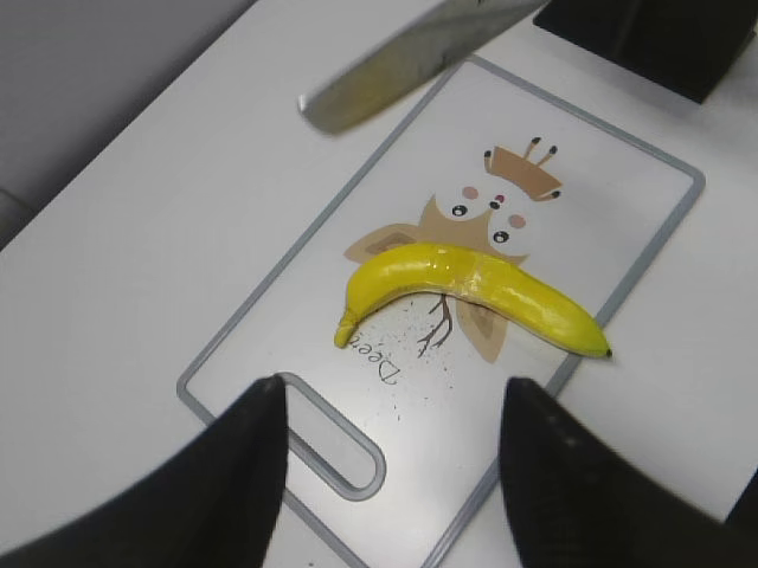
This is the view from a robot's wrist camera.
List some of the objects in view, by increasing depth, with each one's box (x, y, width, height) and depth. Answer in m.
1. yellow banana: [334, 243, 277, 114], 0.391 m
2. black box: [534, 0, 224, 103], 0.434 m
3. white cutting board: [180, 59, 522, 509], 0.458 m

